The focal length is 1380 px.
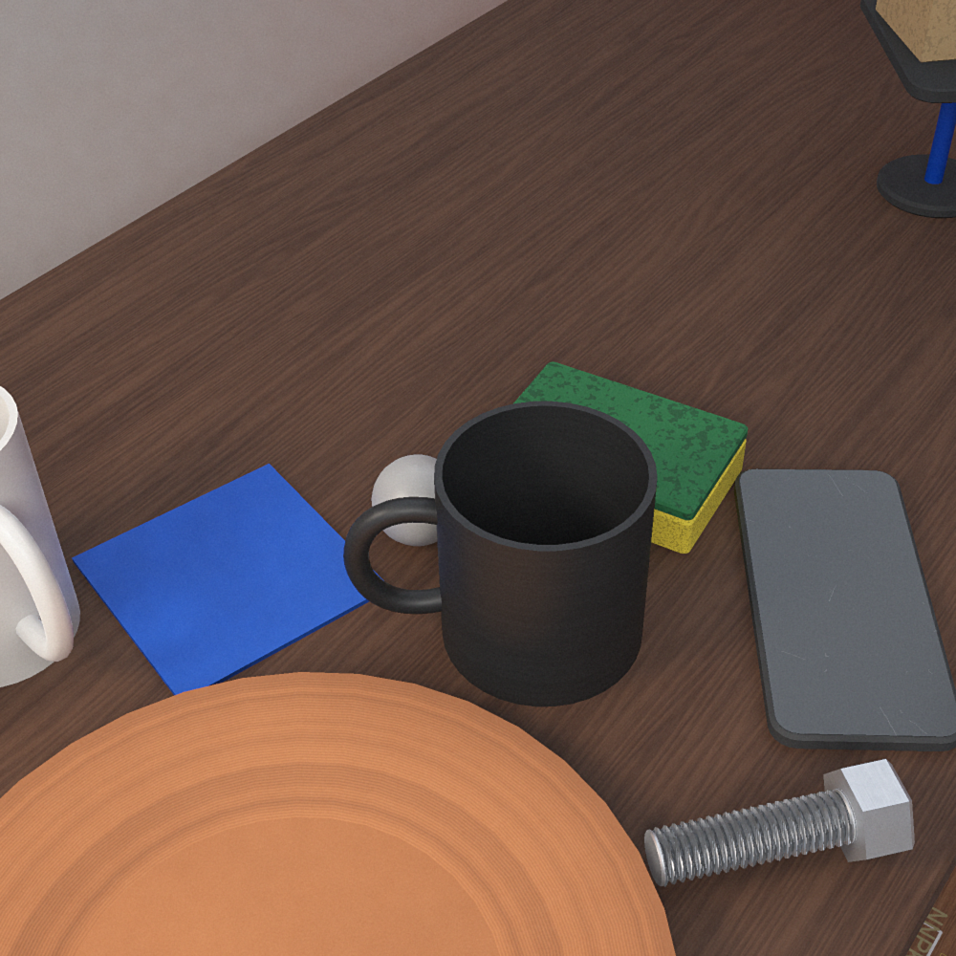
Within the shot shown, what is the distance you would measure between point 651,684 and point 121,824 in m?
0.208

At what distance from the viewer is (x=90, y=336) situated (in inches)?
28.64

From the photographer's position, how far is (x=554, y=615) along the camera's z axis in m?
0.505

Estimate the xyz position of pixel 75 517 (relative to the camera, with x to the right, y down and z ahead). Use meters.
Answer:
(-0.183, 0.018, 0.625)

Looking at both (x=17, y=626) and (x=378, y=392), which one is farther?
(x=378, y=392)

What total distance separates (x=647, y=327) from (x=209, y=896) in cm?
38.0

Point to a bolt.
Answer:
(794,827)

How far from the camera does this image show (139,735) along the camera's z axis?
51.2 centimetres

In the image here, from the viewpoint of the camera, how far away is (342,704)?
52.2 centimetres

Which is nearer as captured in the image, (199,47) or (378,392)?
(378,392)

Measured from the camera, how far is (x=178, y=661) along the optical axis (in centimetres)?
55.9

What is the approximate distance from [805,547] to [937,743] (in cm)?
10.7

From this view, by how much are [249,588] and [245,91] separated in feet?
1.824

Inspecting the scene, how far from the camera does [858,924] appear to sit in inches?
18.51

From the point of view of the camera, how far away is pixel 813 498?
614 mm

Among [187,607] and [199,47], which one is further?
[199,47]

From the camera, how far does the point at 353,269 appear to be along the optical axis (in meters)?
0.770

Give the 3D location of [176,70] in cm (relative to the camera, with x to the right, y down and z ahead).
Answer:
(-21.0, -28.4, 96.2)
